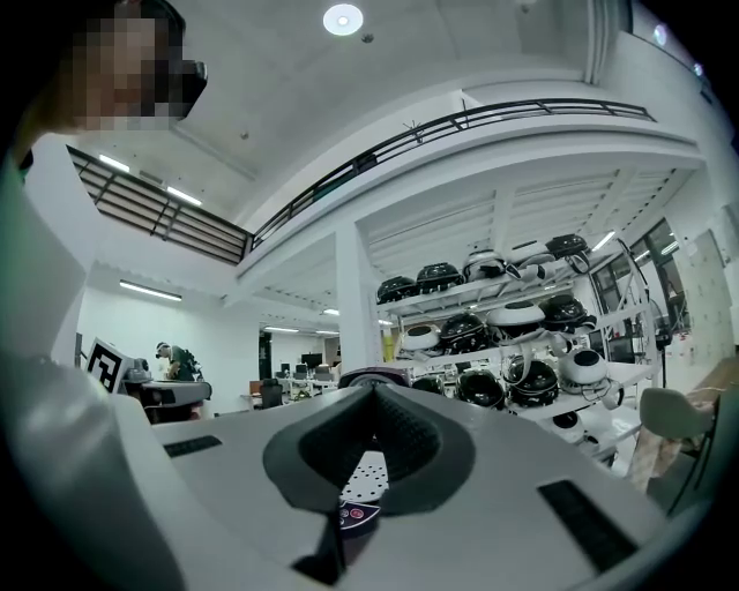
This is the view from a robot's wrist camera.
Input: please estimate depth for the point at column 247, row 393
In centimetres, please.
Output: 325.5 cm
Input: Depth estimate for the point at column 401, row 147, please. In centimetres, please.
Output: 181.4 cm
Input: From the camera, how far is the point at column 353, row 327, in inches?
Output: 48.8 in
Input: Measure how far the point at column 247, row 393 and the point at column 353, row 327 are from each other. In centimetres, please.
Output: 398.0 cm
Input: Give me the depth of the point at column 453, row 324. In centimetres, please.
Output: 109.7 cm
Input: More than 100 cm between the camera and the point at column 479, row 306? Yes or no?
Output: Yes
